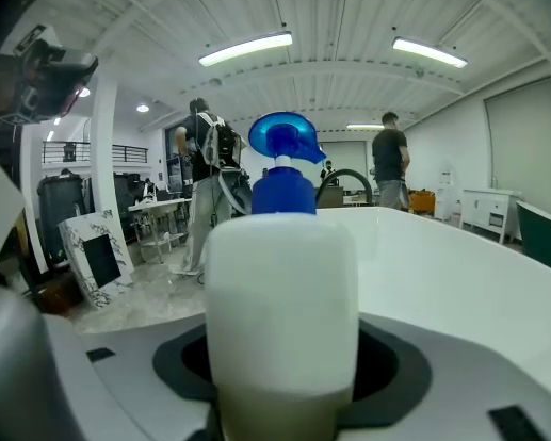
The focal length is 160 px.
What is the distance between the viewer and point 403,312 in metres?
0.653

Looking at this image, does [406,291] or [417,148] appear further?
[417,148]

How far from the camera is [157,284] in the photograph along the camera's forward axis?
1373mm

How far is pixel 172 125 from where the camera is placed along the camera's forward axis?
23.873 ft

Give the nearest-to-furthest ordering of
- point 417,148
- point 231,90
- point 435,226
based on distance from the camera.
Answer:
point 435,226 < point 231,90 < point 417,148

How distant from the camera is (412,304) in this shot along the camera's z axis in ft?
2.134

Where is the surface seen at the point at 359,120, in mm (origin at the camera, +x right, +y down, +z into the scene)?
(2634, -3254, 4341)

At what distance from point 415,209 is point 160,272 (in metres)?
5.306

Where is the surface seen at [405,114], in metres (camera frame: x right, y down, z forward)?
(3.541, -3.051, 3.241)

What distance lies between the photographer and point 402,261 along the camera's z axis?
0.841m

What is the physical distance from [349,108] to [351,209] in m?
3.972

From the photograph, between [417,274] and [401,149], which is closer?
[417,274]

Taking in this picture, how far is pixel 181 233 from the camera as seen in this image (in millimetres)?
2467

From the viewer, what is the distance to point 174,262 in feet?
6.222

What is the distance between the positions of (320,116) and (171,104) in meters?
3.856

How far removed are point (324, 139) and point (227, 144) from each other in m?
5.360

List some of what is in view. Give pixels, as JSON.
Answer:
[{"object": "white bottle", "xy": [280, 310]}]

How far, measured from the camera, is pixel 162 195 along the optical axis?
11.156 ft
